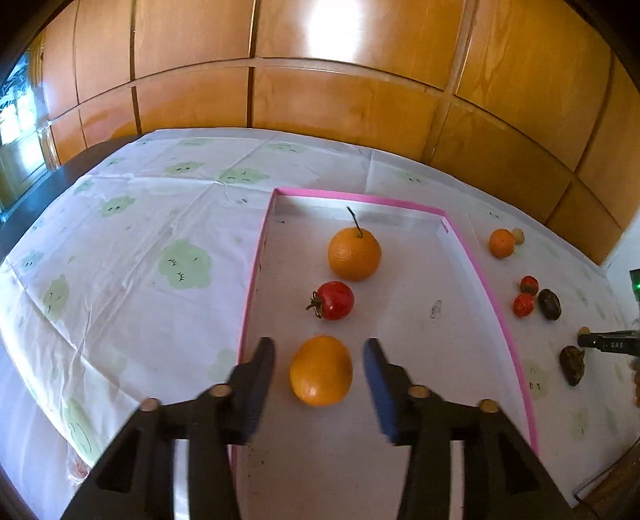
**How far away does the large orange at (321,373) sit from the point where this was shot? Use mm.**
111

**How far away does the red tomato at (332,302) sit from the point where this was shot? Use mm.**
152

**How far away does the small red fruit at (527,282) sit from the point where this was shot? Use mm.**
217

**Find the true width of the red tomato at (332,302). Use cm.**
2.5

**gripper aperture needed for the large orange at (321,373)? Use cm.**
3.2

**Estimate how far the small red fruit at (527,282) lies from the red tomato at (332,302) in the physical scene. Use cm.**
25.5

